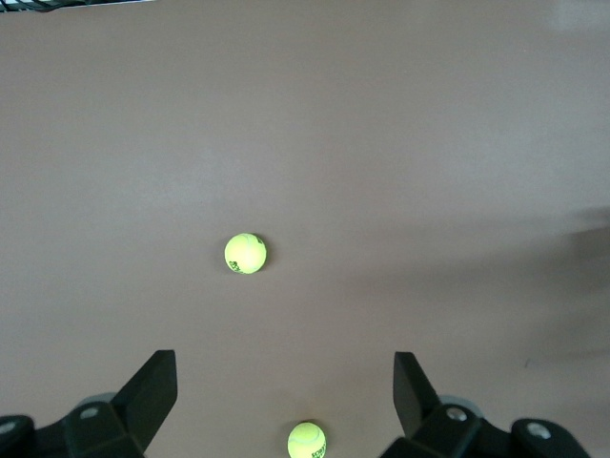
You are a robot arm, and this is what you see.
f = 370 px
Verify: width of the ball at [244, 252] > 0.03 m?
yes
